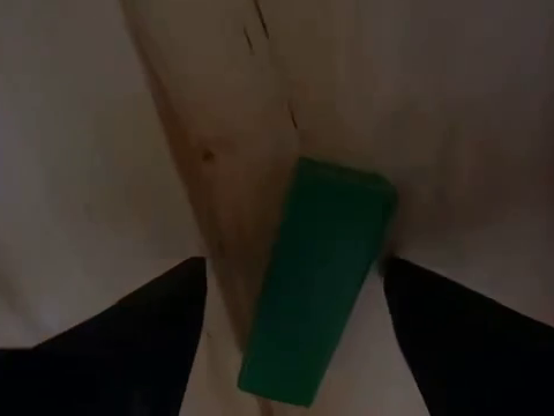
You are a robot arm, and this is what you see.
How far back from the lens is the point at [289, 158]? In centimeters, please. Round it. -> 10 cm
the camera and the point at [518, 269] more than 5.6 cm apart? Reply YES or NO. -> YES
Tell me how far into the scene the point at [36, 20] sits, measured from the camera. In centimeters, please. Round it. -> 9 cm
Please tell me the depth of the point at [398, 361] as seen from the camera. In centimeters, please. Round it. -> 12 cm
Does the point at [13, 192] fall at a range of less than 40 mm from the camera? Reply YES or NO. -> NO
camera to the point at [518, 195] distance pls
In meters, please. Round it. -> 0.10 m
